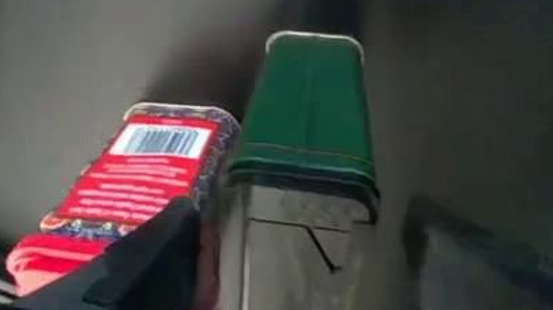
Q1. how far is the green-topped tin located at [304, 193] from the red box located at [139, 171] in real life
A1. 7.3cm

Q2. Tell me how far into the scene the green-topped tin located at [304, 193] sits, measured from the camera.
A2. 8.8cm

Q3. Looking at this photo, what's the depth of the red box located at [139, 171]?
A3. 14.1cm

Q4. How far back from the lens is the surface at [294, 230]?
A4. 9.3cm

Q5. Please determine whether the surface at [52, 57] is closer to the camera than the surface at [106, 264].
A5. no

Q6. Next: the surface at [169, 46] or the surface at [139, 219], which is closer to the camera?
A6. the surface at [139, 219]

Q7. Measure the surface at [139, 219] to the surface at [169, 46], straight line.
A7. 7.2cm

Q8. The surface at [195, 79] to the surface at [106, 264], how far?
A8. 11.3cm

